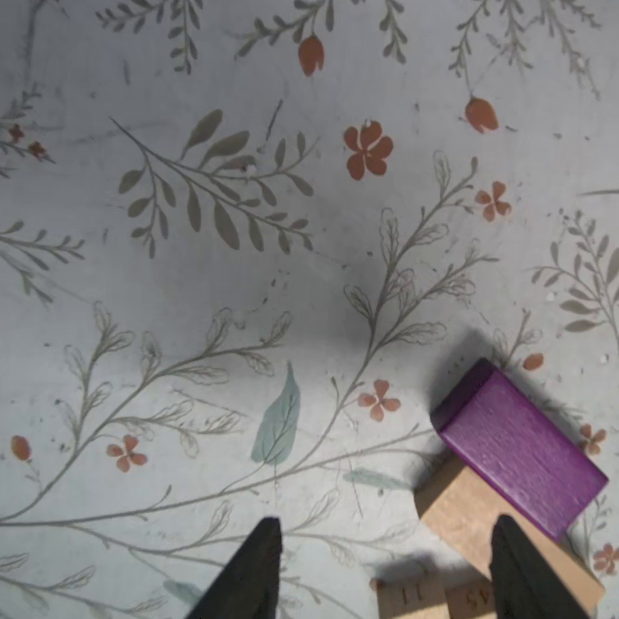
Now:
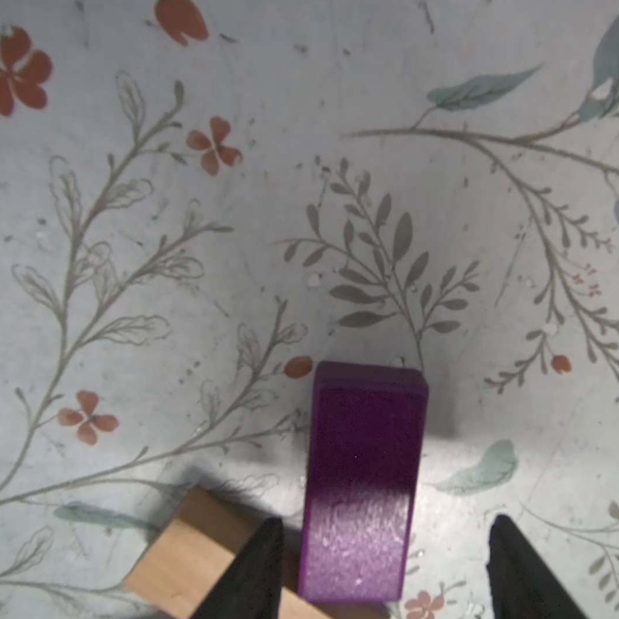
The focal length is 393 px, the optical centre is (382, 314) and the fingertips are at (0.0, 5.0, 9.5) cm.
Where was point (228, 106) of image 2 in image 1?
[505, 174]
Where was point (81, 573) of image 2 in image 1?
[355, 527]
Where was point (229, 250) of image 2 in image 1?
[494, 275]
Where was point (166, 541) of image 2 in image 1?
[454, 486]
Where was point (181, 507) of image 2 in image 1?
[439, 471]
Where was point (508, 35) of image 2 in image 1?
out of view
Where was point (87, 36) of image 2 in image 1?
[418, 127]
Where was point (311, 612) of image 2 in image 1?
[550, 544]
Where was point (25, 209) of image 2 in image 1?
[360, 245]
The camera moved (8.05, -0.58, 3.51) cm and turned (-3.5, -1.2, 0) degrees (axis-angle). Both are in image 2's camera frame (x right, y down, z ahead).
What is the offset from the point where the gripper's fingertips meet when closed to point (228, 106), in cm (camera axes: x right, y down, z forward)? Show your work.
Match in image 1: (505, 174)
Lens distortion: small
With the camera's turn undone = (505, 174) rotated by (3.5, 1.2, 0) degrees = (517, 145)
Shift in x = 517 − 228 = 289 px
Pixels from centre = 517 − 382 = 135 px
Depth = (focal length × move right − pixels from centre × move ahead) ÷ shift = (393 × 8.05 − 135 × 3.51) ÷ 289 = (3163.65 − 473.85) ÷ 289 = 2689.8 ÷ 289 = 9.3 cm
Right of the camera ≈ -3.7 cm
Down from the camera ≈ -4.6 cm
Offset = (right, down, depth) − fingertips = (-3.7, -4.6, 9.3) − (0.0, 5.0, 9.5) = (-3.7, -9.6, -0.2) cm
Is that point where the fingertips would close? no
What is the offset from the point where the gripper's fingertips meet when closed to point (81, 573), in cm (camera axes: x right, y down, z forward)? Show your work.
Match in image 1: (355, 527)
Lens distortion: small
With the camera's turn undone = (355, 527) rotated by (3.5, 1.2, 0) degrees = (364, 497)
Shift in x = 364 − 81 = 283 px
Pixels from centre = 364 − 382 = -18 px
Depth = (focal length × move right − pixels from centre × move ahead) ÷ shift = (393 × 8.05 − (-18) × 3.51) ÷ 283 = (3163.65 − (-63.18)) ÷ 283 = 3226.83 ÷ 283 = 11.4 cm
Right of the camera ≈ -8.8 cm
Down from the camera ≈ 7.1 cm
Offset = (right, down, depth) − fingertips = (-8.8, 7.1, 11.4) − (0.0, 5.0, 9.5) = (-8.8, 2.1, 1.9) cm
Is that point where the fingertips would close? no
